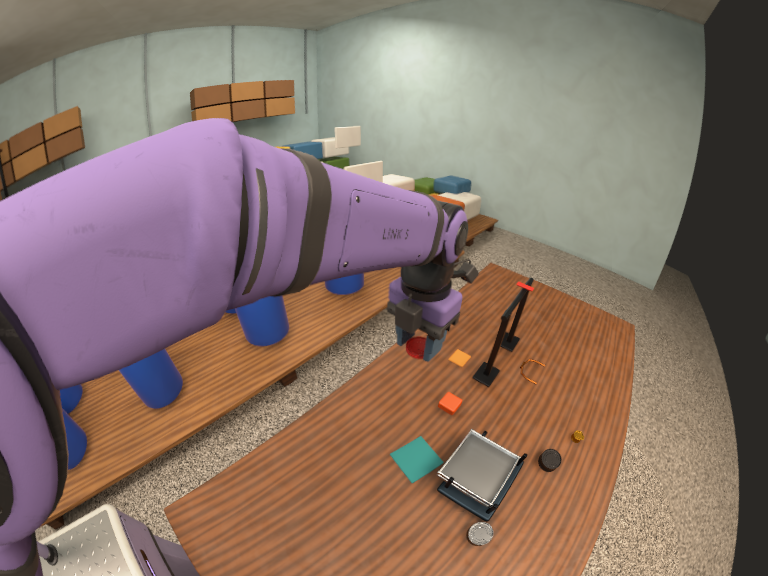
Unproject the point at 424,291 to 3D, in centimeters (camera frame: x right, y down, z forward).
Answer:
(5.0, 0.4, 36.0)

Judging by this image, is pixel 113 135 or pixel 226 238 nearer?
pixel 226 238

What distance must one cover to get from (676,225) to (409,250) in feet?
13.268

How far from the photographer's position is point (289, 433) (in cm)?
63.9

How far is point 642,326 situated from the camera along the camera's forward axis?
2.103 meters

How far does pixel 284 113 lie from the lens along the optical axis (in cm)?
427.7

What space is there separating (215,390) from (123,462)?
0.745 m

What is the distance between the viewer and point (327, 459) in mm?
588

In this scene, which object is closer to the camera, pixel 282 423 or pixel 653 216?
pixel 282 423

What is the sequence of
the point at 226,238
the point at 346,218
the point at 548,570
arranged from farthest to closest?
the point at 548,570, the point at 346,218, the point at 226,238

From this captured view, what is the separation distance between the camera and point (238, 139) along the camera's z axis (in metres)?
0.088

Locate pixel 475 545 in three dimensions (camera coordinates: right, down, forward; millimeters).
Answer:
(185, 521, 405)

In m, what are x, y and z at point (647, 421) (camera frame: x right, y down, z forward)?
(1.832, 0.928, 1.277)

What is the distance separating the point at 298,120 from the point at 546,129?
4.691m

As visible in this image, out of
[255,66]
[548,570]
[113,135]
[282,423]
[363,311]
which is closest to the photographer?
[548,570]

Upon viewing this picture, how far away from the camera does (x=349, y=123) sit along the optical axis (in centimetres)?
499.8

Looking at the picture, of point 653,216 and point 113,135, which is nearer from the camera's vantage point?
point 653,216

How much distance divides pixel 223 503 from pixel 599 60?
4.518 m

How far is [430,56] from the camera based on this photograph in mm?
3364

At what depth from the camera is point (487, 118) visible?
335.0cm

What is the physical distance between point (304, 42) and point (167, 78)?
9.388 ft

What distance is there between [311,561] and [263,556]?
3.97 inches

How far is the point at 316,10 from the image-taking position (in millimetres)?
3214
